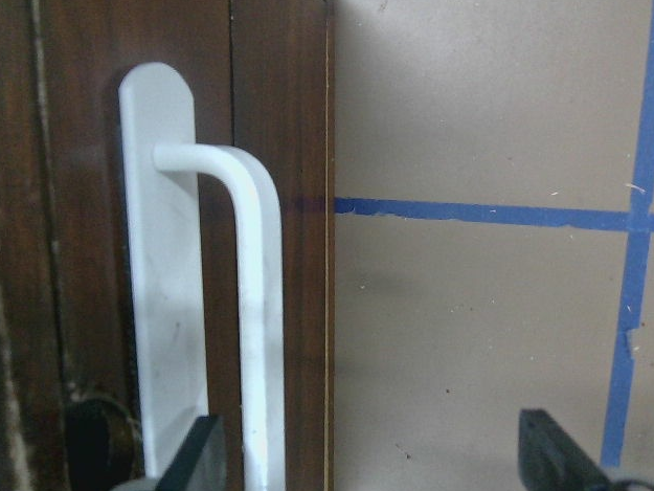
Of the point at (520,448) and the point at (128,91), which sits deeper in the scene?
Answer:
the point at (520,448)
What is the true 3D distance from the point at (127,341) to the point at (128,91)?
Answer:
6.5 cm
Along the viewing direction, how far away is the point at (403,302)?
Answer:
28.6 cm
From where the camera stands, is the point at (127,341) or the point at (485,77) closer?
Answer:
the point at (127,341)
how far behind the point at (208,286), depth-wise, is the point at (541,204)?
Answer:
8.9 cm
